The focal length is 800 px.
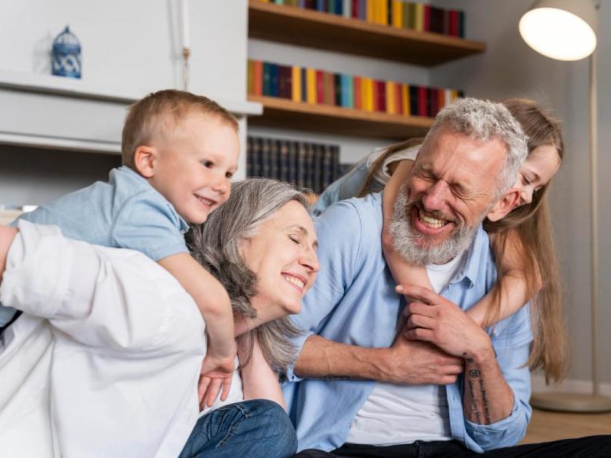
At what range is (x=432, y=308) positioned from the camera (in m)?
1.52

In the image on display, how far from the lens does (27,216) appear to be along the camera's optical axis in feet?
3.89

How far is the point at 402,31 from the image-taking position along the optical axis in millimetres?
4294

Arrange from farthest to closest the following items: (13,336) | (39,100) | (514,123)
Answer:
(39,100), (514,123), (13,336)

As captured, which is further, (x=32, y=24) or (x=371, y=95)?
(x=371, y=95)

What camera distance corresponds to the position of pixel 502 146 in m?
1.64

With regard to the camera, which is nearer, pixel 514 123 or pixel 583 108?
pixel 514 123

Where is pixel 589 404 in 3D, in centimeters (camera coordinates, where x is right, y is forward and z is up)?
(125, 352, -77)

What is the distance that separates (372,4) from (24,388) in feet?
12.4

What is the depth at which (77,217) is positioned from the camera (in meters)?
1.13

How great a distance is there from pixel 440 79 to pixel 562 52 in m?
1.47

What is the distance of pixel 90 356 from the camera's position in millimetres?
949

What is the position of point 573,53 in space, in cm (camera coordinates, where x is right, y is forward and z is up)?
(114, 343, 75)

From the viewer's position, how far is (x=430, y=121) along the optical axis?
439 centimetres

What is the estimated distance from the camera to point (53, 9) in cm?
308

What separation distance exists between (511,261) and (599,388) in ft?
7.93

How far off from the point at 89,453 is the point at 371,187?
1.25m

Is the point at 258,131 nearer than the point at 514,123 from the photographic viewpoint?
No

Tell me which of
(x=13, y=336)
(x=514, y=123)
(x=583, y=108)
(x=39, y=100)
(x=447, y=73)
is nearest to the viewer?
(x=13, y=336)

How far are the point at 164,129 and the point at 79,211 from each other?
0.78 feet

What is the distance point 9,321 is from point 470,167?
3.11ft

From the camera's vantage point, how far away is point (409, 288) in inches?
60.8

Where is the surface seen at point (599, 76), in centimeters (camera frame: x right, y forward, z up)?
(145, 395, 75)
